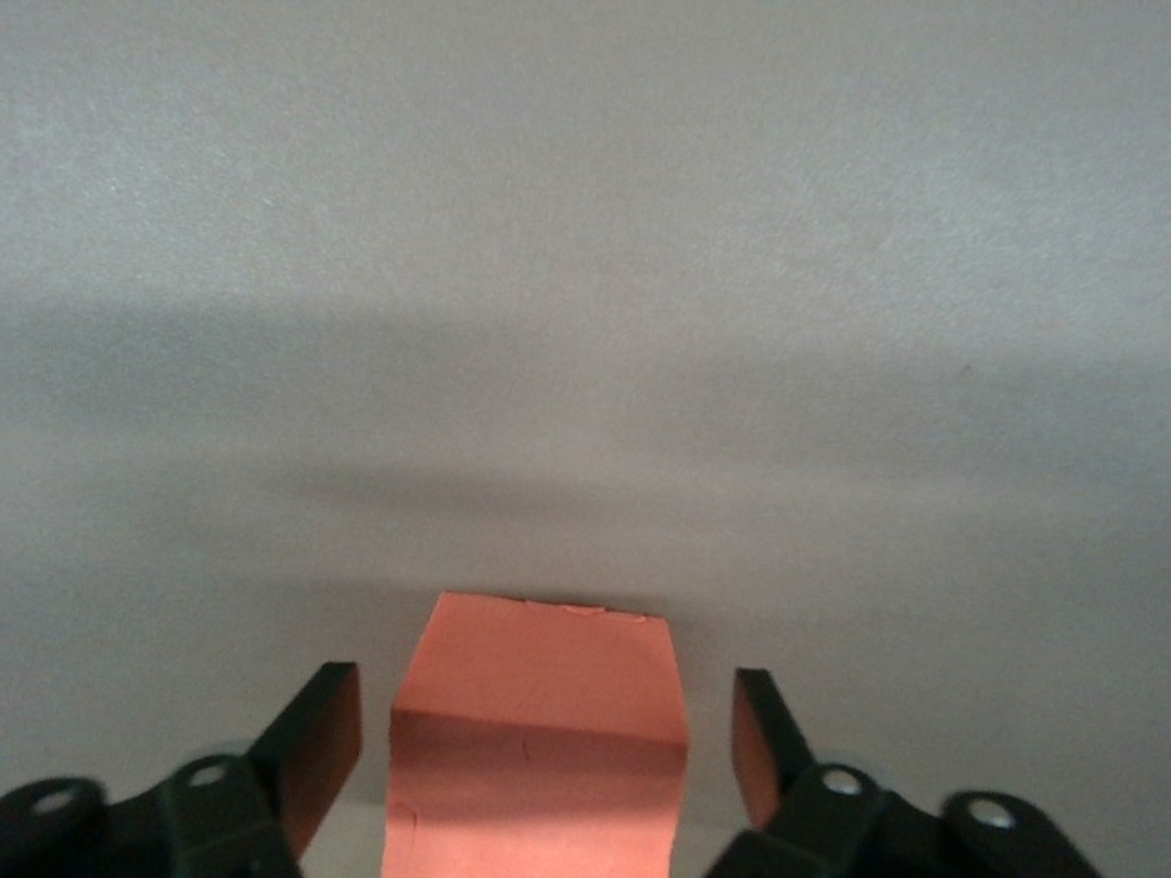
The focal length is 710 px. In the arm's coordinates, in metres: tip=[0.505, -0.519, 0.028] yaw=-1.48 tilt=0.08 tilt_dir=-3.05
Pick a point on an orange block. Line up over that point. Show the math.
Orange block: pixel (540, 725)
Where the gripper would land: (546, 714)
Error right in the image ≈ 0.000 m
Error up in the image ≈ 0.010 m
Image right, in the arm's axes = (cos(yaw), sin(yaw)) = (cos(-1.48), sin(-1.48)) = (0.091, -0.996)
Image up, in the arm's axes = (-sin(yaw), cos(yaw)) = (0.996, 0.091)
Move = error right * image right + error up * image up = 0.000 * (0.091, -0.996) + 0.010 * (0.996, 0.091) = (0.010, 0.001) m
Target = tip + move = (0.505, -0.519) + (0.010, 0.001) = (0.515, -0.518) m
Length of the move = sqrt(0.010^2 + 0.001^2) = 0.010 m
Lined up to begin with (within 0.02 m)? 0.010 < 0.02, so yes
